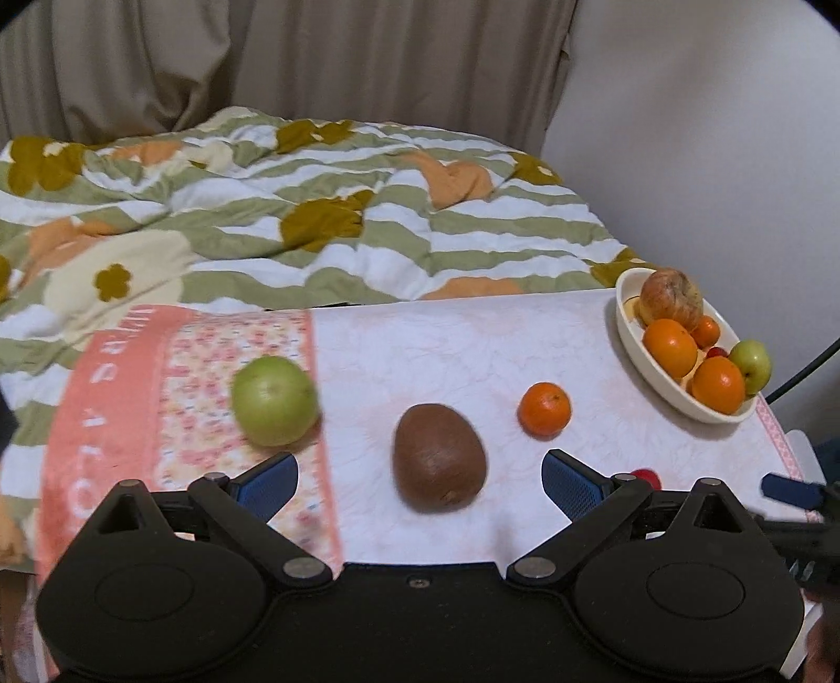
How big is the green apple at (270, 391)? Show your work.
True span: about 5.1 cm
Endpoints: (254, 359), (294, 441)
Span in the image = sqrt((294 - 254)^2 + (441 - 359)^2) = 91 px
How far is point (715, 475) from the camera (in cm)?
26.8
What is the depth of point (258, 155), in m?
0.802
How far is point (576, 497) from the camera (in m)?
0.114
